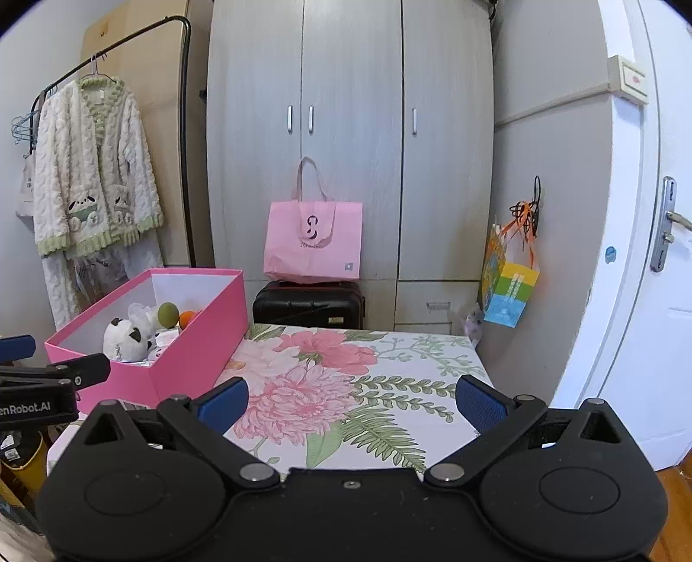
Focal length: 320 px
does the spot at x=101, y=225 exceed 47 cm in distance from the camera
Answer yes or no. Yes.
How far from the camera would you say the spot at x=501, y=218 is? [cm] 104 cm.
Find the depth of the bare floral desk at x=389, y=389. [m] 0.42 m.
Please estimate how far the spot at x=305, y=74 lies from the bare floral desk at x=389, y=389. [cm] 103 cm.
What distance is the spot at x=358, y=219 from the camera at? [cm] 101 cm.
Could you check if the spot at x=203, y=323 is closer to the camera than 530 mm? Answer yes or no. Yes.
